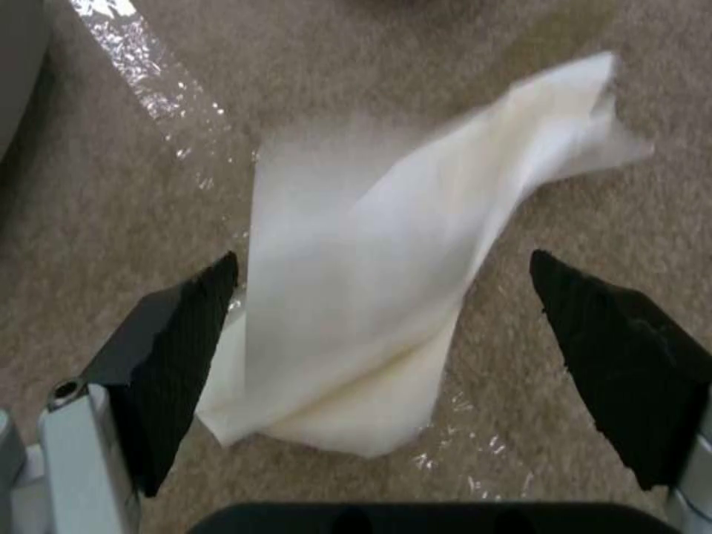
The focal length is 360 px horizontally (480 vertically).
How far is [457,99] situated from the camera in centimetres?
26.4

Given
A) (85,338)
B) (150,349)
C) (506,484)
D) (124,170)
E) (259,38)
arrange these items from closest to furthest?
(150,349) < (506,484) < (85,338) < (124,170) < (259,38)

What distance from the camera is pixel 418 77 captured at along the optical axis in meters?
0.277

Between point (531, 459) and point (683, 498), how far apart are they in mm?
92

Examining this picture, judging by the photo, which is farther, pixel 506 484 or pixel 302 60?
pixel 302 60

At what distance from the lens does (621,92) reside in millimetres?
258

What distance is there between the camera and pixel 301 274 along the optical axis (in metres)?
0.185

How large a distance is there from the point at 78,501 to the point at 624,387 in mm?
111

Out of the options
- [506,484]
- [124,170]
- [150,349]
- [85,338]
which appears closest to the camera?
[150,349]

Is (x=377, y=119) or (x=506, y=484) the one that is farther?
(x=377, y=119)

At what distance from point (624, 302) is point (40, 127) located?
14.62 inches

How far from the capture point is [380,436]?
16.2 cm

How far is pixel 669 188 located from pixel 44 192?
0.404 meters

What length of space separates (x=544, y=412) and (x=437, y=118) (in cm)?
16.1

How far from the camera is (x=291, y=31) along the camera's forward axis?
1.025 feet

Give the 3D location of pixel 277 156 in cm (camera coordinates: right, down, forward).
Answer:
(-5.5, -5.7, 24.8)

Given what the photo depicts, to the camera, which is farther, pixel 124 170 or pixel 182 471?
pixel 124 170

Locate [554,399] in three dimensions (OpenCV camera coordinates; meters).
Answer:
(0.092, 0.047, 0.169)

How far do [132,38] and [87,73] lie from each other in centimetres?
4.5

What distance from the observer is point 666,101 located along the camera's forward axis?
0.251 metres

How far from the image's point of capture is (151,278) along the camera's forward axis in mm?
209

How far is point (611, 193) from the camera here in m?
0.219

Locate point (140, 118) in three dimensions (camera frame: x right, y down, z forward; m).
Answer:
(-0.166, -0.085, 0.273)
